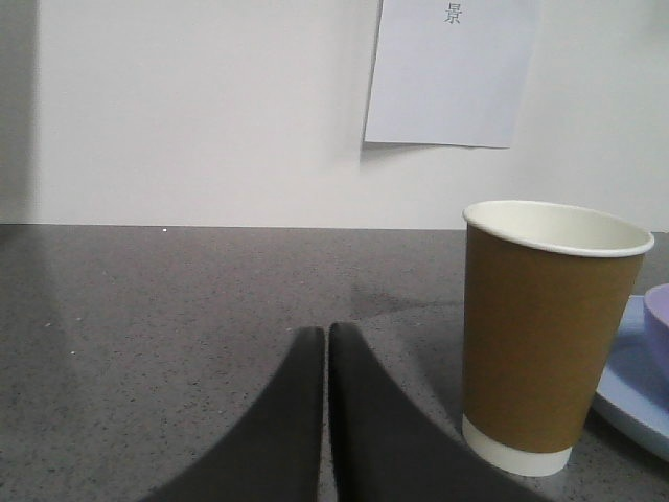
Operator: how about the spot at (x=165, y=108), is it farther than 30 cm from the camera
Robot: Yes
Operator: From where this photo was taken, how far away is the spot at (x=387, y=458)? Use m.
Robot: 0.067 m
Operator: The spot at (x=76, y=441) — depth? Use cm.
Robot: 27.2 cm
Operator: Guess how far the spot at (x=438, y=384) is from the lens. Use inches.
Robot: 13.3 in
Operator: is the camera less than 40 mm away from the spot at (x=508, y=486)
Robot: No
